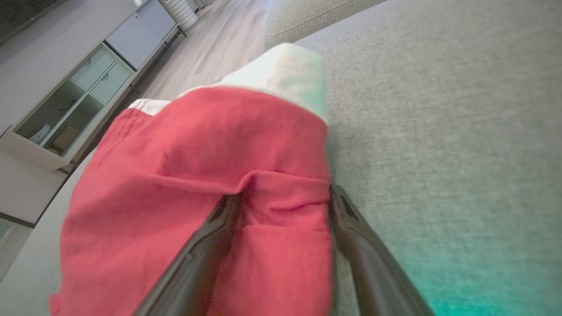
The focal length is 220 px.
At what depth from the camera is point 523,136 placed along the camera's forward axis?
7.4 cm

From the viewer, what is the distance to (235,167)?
8.9 cm

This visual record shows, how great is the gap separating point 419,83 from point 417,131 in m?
0.032

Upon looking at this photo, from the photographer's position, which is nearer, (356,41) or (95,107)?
(356,41)

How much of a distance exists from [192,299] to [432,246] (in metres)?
0.077

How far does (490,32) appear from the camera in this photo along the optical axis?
0.106 metres

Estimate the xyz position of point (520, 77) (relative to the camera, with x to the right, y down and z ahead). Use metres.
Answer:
(0.101, -0.041, 0.085)

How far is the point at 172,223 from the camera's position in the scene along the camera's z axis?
9.0 cm

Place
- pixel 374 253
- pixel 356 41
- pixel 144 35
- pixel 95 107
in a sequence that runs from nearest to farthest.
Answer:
pixel 374 253 < pixel 356 41 < pixel 95 107 < pixel 144 35

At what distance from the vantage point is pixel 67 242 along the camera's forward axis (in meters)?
0.095

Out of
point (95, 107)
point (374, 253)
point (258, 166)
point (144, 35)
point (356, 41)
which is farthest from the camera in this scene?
point (144, 35)

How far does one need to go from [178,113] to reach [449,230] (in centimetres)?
11.4

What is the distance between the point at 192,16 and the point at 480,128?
11.246 ft

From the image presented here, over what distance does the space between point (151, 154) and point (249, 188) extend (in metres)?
0.045

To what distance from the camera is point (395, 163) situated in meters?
0.092

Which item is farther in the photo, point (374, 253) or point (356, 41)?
point (356, 41)

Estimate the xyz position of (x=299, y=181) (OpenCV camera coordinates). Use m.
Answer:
(0.007, 0.002, 0.086)

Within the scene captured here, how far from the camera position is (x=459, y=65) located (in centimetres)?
10.3

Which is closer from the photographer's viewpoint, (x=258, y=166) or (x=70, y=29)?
(x=258, y=166)

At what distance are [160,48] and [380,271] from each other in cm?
277.0

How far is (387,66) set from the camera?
0.417 ft

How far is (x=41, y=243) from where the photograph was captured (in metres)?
0.277

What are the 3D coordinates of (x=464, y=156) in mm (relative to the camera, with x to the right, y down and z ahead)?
(69, -7, 80)
